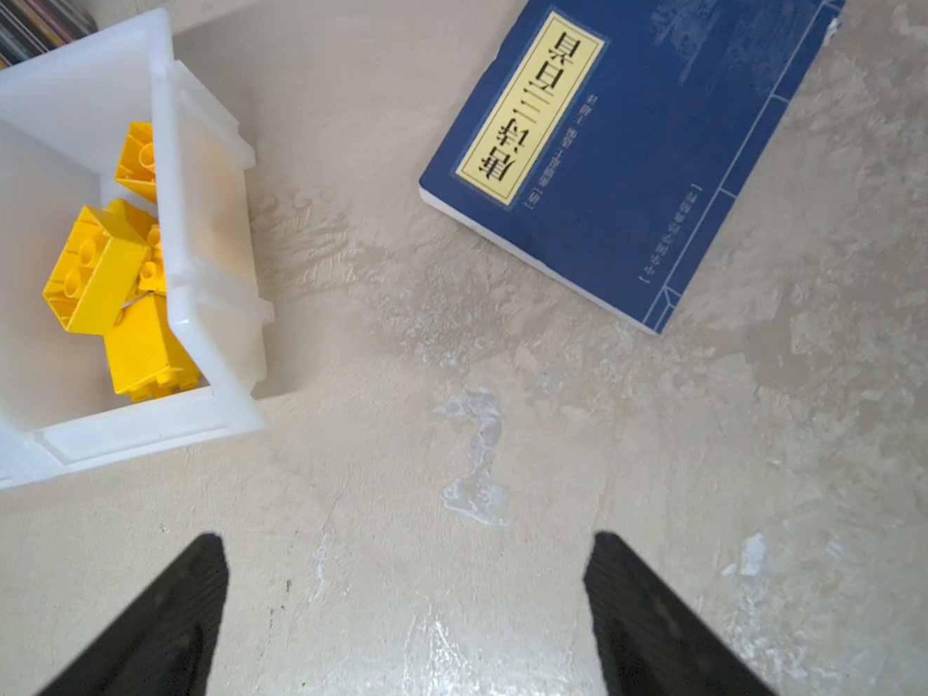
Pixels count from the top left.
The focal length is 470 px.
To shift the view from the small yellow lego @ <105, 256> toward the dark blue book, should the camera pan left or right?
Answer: right
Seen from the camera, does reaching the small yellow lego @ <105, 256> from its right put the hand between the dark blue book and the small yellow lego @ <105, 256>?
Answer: yes
